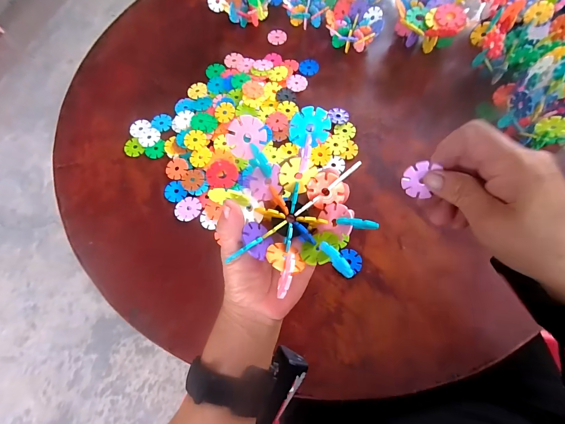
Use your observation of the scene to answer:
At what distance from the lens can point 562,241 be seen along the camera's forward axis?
0.166 meters

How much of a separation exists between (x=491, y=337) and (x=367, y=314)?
0.428ft

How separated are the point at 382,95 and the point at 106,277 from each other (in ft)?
1.548

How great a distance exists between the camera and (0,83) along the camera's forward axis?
1.106 metres

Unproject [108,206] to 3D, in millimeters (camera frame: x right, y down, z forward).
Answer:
(-237, -7, 391)

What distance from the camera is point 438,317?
1.061 feet

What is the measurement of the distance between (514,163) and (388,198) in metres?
0.202

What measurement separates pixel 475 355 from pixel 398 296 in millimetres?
95

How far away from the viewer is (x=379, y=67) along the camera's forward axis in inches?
18.52

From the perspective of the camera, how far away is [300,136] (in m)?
0.227

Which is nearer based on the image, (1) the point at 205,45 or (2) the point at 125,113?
(2) the point at 125,113

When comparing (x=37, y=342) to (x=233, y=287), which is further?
(x=37, y=342)

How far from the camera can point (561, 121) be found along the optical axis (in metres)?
0.323

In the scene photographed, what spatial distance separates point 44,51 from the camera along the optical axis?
1.049 meters

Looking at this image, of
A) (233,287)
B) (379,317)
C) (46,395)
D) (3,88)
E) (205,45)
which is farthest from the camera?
(3,88)

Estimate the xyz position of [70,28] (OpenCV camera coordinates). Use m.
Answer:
(-0.793, -0.686, 1.072)

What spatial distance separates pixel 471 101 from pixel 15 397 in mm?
1266

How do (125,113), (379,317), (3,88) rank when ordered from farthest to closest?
1. (3,88)
2. (125,113)
3. (379,317)

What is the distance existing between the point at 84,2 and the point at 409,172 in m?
1.472

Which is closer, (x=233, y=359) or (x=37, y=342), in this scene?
(x=233, y=359)

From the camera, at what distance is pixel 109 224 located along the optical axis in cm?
38.0

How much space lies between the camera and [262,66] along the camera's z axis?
0.463 meters

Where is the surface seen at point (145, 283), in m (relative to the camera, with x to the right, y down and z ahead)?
(-0.167, 0.087, 0.350)
